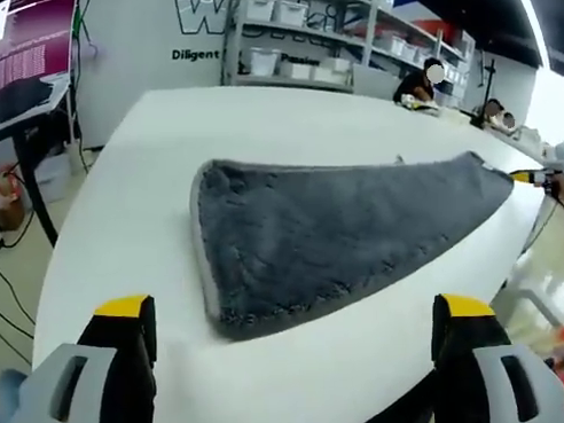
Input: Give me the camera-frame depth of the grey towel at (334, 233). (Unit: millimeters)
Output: 210 mm
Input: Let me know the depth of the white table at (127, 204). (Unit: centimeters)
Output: 23.2 cm
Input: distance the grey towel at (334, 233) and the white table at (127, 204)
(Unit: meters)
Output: 0.219 m
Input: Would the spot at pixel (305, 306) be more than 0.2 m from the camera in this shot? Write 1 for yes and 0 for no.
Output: 0
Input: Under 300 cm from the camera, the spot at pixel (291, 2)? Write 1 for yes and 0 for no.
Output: 1
